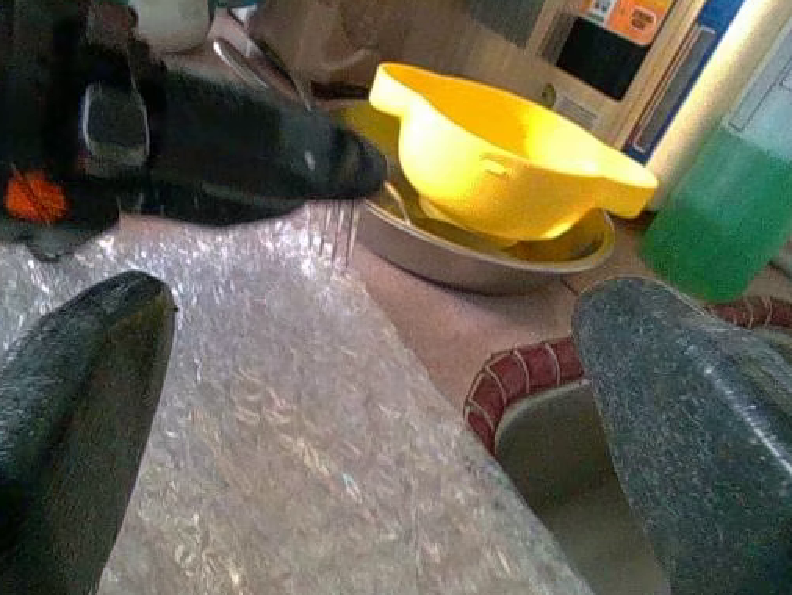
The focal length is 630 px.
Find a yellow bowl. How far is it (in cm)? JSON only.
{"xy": [504, 169], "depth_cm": 26.9}
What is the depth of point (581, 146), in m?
0.330
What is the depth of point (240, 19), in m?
0.463
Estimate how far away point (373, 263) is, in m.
0.275
